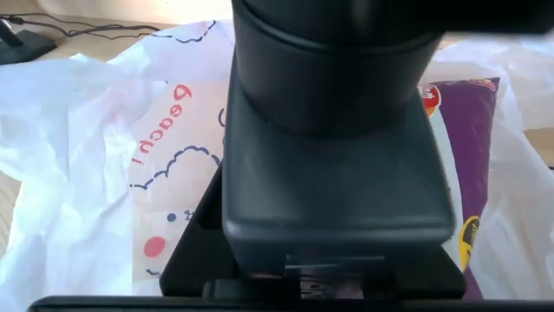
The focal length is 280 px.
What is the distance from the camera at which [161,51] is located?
0.18m

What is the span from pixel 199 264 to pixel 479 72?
0.674ft

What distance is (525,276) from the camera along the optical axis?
150 mm

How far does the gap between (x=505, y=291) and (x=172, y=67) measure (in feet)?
0.77

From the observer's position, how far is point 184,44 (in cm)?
18.3

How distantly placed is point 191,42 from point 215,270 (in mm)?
159

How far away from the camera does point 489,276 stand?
156 millimetres

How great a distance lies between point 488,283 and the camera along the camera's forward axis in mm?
155

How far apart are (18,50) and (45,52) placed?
0.168ft

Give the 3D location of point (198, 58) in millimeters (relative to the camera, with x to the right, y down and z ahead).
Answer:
(-50, -66, 191)

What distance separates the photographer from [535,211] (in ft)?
0.52

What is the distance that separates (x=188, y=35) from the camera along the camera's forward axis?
183 mm

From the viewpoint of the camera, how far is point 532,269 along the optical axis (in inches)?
5.88

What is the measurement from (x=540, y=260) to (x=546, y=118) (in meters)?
0.09

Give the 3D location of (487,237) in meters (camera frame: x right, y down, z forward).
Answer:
(0.127, 0.048, 0.166)

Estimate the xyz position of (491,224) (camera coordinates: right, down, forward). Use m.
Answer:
(0.131, 0.041, 0.168)

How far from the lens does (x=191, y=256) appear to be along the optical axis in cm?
7.3

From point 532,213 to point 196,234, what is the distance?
0.19 m
